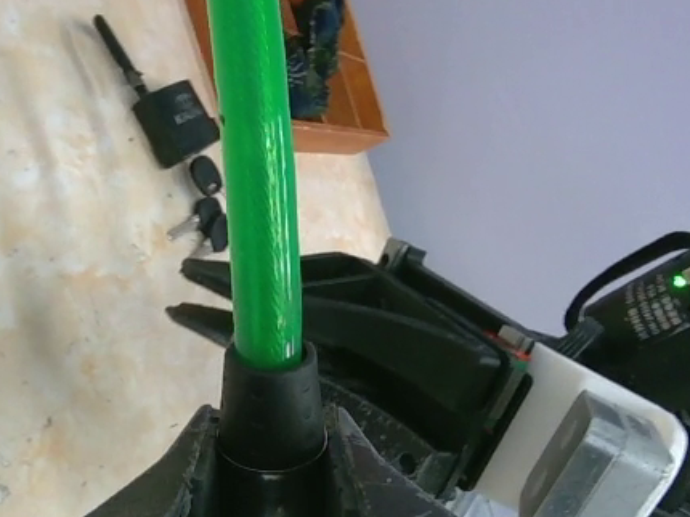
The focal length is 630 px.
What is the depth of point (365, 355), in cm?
22.4
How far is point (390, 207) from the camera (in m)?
0.819
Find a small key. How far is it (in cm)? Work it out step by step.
Pixel: (206, 174)
Endpoints: (196, 157), (214, 193)
Size in pixels = √((214 − 196)² + (193 − 157)²) = 40 px
True size ≈ 2.8 cm
Distance = focal length × true size ÷ size in pixels = 630 × 2.8 ÷ 40 = 44.1 cm
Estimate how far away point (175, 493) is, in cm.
9.3
